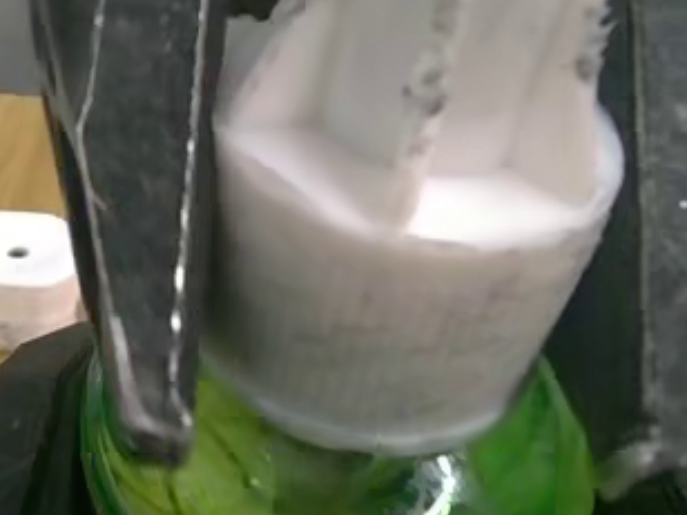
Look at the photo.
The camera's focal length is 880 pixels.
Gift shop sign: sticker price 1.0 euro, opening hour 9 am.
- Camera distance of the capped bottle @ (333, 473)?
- The camera sees the capped bottle @ (333, 473) at a depth of 6.2 cm.
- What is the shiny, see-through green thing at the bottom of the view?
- It looks like a green bottle with a white cap-like piece on top.
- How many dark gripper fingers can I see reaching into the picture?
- Two
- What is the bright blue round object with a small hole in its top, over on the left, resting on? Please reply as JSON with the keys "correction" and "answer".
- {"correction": "The round object with a small hole on the left is white, not bright blue.", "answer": "It appears to be on a brown, wood-like surface."}
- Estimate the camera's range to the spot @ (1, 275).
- The spot @ (1, 275) is at a depth of 35.4 cm.
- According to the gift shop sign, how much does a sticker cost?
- 1.0 euro
